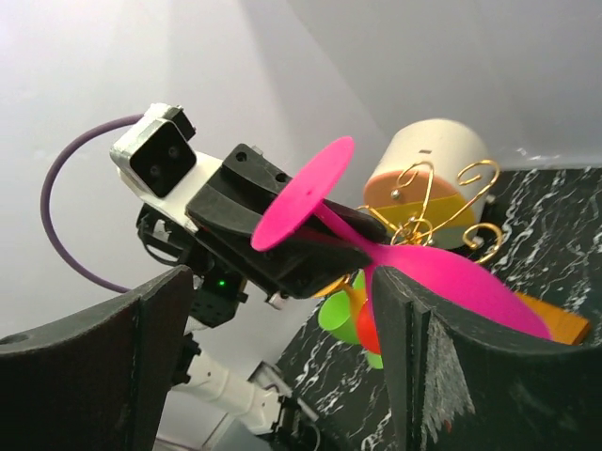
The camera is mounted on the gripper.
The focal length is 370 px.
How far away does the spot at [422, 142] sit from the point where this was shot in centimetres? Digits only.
73
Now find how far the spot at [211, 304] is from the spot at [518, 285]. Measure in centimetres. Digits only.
57
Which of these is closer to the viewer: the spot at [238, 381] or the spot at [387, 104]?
spot at [238, 381]
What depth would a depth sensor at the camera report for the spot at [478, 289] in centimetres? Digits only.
19
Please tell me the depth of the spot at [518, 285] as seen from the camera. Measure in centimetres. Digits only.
67
